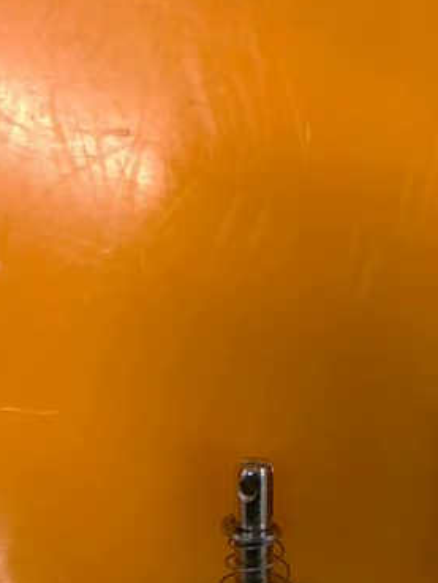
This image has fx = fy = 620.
> the depth at the point at column 176, row 45? (Unit: cm)
About 9.1 centimetres from the camera.
> Work out how far the point at column 405, row 109 is from the point at column 283, row 89. (Unit: cm)
My estimate is 1.8 centimetres.
> How far does the point at column 405, row 109 lie from the point of view of this shot? (Unit: cm)
I'd say 9.1 centimetres.
> Calculate the distance from the point at column 127, row 523 to the point at column 176, row 45. (Unit: cm)
Approximately 7.2 centimetres.
> Quick one: depth of the point at column 127, row 523? (Unit: cm)
The depth is 9.7 centimetres.
> Checking: how far is the point at column 324, row 424 from my camera right now? (Unit: cm)
Around 9.5 centimetres.
> From where this photo was taken, how far away is the point at column 171, row 201? (Unit: cm)
It's roughly 9.3 centimetres from the lens.
